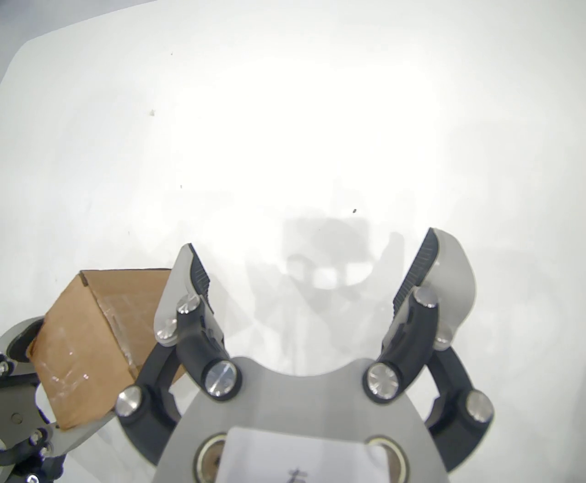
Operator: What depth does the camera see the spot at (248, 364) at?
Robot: 61 millimetres from the camera.
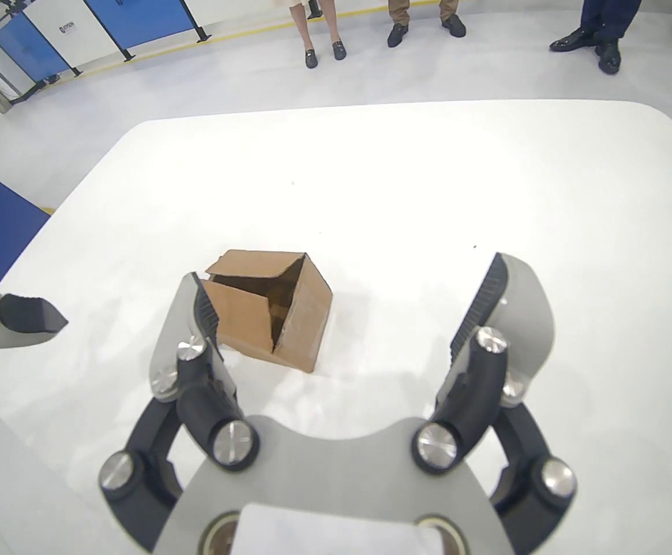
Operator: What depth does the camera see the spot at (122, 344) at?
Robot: 321 millimetres from the camera.
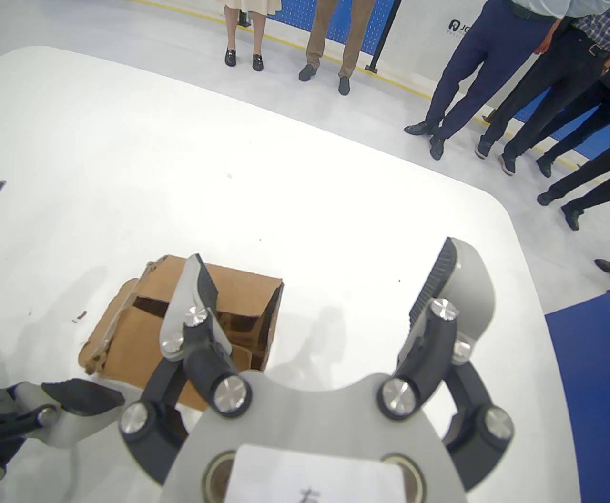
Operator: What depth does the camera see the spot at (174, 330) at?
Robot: 80 millimetres from the camera.
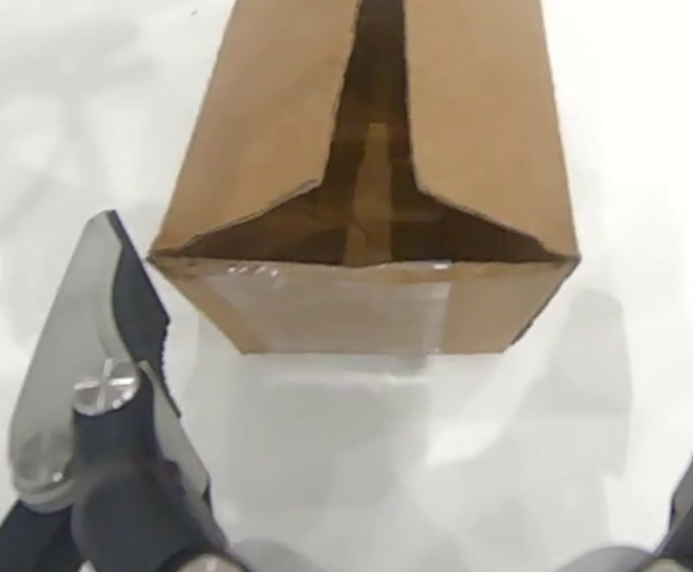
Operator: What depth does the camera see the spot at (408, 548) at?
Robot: 182 millimetres from the camera.
